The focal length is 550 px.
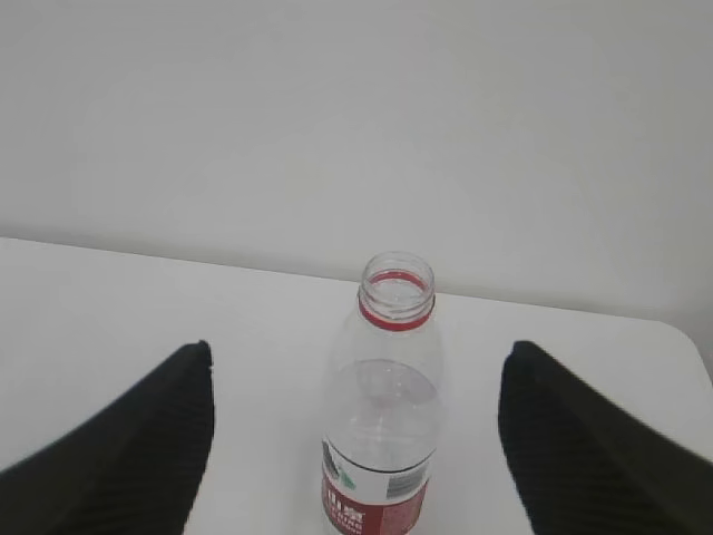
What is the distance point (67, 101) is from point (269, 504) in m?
0.354

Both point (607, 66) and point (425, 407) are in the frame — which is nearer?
point (425, 407)

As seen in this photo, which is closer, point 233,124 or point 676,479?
point 676,479

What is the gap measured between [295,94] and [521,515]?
0.340 meters

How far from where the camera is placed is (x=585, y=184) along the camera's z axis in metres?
0.439

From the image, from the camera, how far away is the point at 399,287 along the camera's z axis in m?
0.227

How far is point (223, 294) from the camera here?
1.663ft

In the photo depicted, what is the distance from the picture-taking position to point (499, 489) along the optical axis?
0.379 m

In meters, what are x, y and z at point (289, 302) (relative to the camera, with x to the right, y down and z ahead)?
(-0.065, 0.051, 0.504)

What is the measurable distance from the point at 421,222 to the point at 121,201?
0.284 m

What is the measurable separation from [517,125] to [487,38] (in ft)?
0.236

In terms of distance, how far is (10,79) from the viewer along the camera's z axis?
0.448 m

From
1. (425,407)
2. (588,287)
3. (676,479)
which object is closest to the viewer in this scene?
(676,479)

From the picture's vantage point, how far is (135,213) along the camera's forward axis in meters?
0.531

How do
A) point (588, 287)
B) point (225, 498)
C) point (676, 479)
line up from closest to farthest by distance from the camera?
point (676, 479), point (225, 498), point (588, 287)

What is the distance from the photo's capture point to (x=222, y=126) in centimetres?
45.2

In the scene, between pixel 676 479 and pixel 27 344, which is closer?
pixel 676 479

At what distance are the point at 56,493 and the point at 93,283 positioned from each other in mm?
488

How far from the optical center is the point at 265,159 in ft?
1.538

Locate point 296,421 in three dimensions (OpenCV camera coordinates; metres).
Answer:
(-0.047, 0.131, 0.412)

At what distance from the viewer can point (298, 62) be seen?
40.5 centimetres

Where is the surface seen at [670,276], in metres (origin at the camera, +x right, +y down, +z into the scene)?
(0.276, 0.026, 0.490)

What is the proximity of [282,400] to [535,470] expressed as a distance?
348 mm
